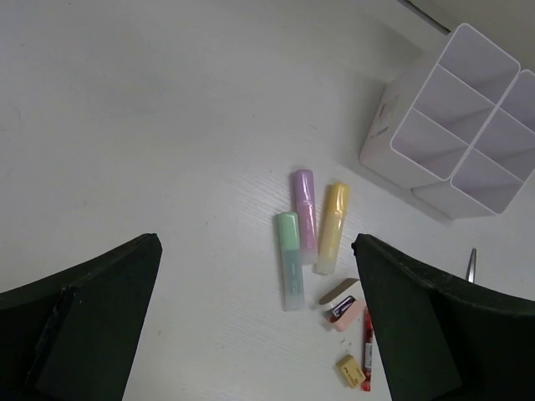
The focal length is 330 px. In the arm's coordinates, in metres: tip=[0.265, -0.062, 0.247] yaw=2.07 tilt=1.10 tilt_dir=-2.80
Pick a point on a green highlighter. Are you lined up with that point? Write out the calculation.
Green highlighter: pixel (289, 271)
Where the gripper would land if lowered straight down: (201, 256)
Gap right in the image ~ 0.104 m
Gap up in the image ~ -0.017 m
Image right, in the arm's axes = (cos(yaw), sin(yaw)) = (cos(2.07), sin(2.07)) = (-0.479, 0.878)
Image up, in the arm's axes = (-sin(yaw), cos(yaw)) = (-0.878, -0.479)
Move = gap right * image right + gap up * image up = 0.104 * (-0.479, 0.878) + (-0.017) * (-0.878, -0.479) = (-0.035, 0.099) m
New position = tip + move = (0.265, -0.062) + (-0.035, 0.099) = (0.230, 0.037) m
Distance to move = sqrt((-0.035)**2 + 0.099**2) = 0.105 m
Lined up (within 0.02 m)? 0.105 >= 0.02, so no
